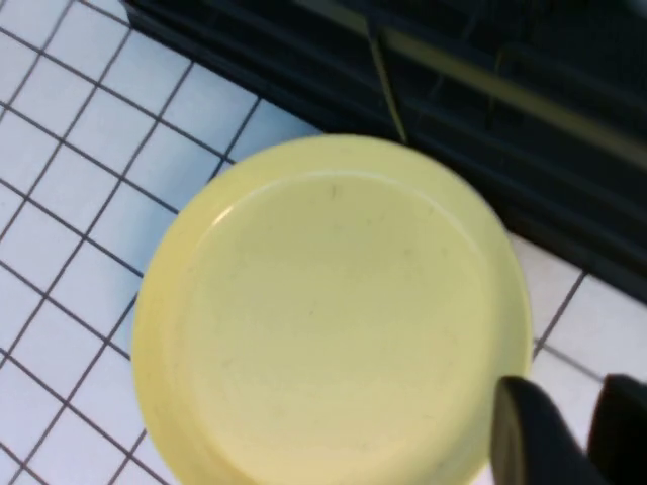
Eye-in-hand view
rack (x, y) ... x=485, y=61
